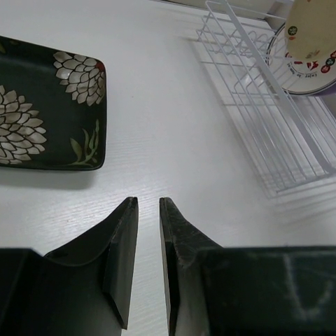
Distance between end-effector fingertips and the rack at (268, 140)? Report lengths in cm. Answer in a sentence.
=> The separation between the fingertips and the rack at (268, 140) measures 42.7 cm.
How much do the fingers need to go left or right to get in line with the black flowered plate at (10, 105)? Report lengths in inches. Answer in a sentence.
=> With respect to the gripper tips, the lateral displacement of the black flowered plate at (10, 105) is 6.8 in left.
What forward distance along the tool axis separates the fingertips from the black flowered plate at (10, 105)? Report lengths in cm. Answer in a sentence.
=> The along-axis distance from the fingertips to the black flowered plate at (10, 105) works out to 18.9 cm.
